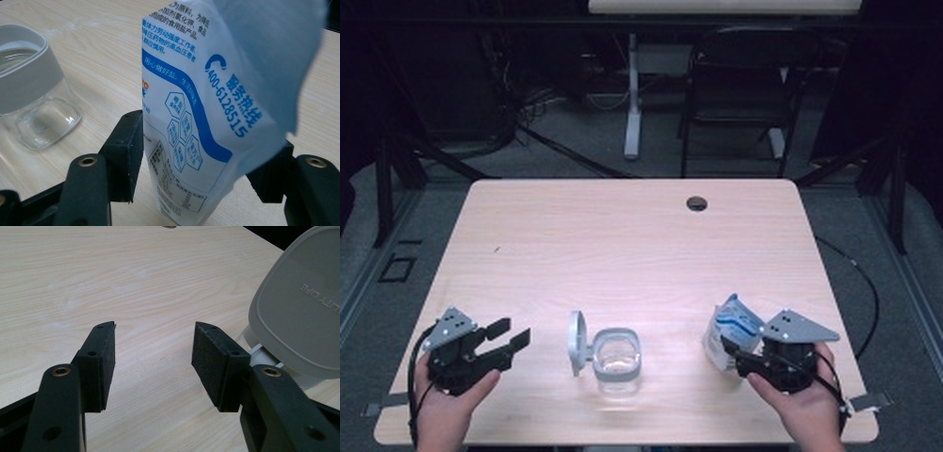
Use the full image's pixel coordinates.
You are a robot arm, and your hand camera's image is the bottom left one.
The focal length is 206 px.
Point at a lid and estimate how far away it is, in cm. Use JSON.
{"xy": [304, 311], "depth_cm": 12.2}
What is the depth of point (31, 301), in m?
0.270
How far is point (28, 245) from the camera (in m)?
0.352
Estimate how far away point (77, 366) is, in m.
0.081
